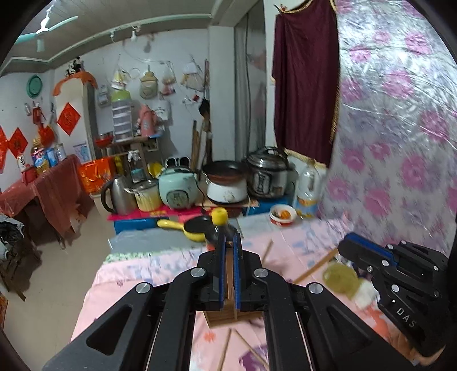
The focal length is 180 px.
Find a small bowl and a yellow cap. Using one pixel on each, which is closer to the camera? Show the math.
Small bowl: pixel (283, 215), depth ≈ 75.6 cm
Yellow cap: pixel (219, 220), depth ≈ 36.2 cm
Comparison: 36.2 < 75.6
Answer: yellow cap
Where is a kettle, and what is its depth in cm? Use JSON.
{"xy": [117, 195], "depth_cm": 84.0}
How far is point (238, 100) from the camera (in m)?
1.985
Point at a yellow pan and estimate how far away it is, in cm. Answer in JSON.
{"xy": [197, 227], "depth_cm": 72.4}
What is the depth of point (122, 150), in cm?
173.5
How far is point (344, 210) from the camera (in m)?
0.646
